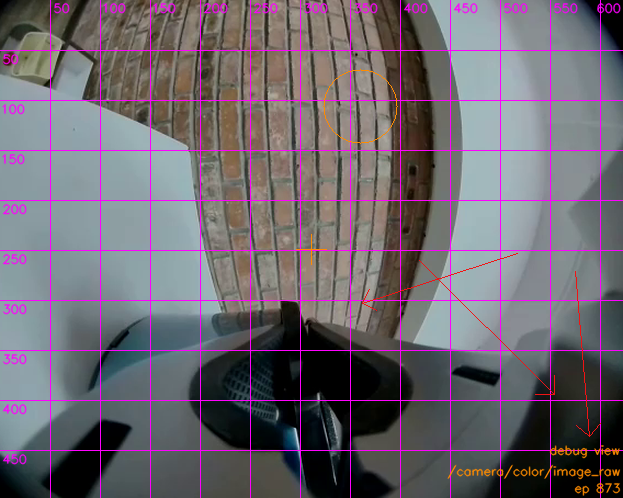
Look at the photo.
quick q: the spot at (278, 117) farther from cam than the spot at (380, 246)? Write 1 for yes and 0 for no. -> 0
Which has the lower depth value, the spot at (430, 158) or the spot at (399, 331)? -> The spot at (430, 158).
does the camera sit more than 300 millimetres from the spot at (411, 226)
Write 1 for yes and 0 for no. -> 1
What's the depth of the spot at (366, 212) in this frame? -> 457 millimetres.
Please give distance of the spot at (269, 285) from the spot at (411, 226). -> 496 millimetres.
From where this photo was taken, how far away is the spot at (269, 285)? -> 457 millimetres.
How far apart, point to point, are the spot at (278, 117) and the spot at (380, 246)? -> 457 millimetres.
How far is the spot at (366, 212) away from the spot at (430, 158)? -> 308 millimetres.
